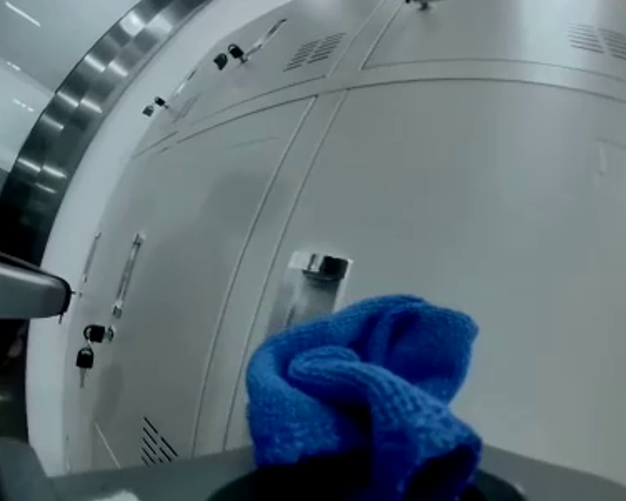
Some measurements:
<question>Not the pixel distance, the real one: how far is point (377, 177) from point (508, 287)?
A) 23.0 cm
B) 14.8 cm
C) 9.5 cm
D) 6.1 cm</question>
<answer>C) 9.5 cm</answer>
<question>Taking depth into account, what's the distance between point (268, 137) and point (218, 408)?
A) 32.4 cm
B) 21.9 cm
C) 70.6 cm
D) 47.8 cm</question>
<answer>B) 21.9 cm</answer>
<question>What's nearer the camera in this picture, point (268, 137) or point (508, 287)?
A) point (268, 137)
B) point (508, 287)</question>
<answer>B) point (508, 287)</answer>
<question>Tell me: point (377, 177) or point (297, 112), which is nearer the camera?
A) point (377, 177)
B) point (297, 112)</question>
<answer>A) point (377, 177)</answer>
<question>Quick one: depth of point (163, 298)?
A) 13.3 cm
B) 22.7 cm
C) 38.6 cm
D) 7.8 cm</question>
<answer>B) 22.7 cm</answer>
<question>What's the depth of point (233, 381) in this frame?
A) 7.1 cm
B) 14.5 cm</question>
<answer>B) 14.5 cm</answer>
<question>How far away does point (218, 408) sit from the point where this was shot?
A) 14.5 cm
B) 30.3 cm</question>
<answer>A) 14.5 cm</answer>
